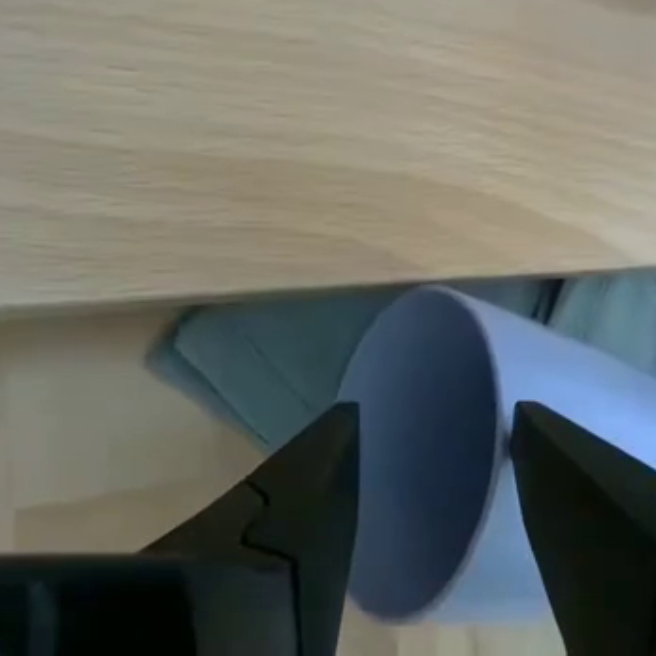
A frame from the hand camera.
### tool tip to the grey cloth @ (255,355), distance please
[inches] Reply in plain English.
From the end effector fingertips to the grey cloth @ (255,355) it is 3.0 inches.

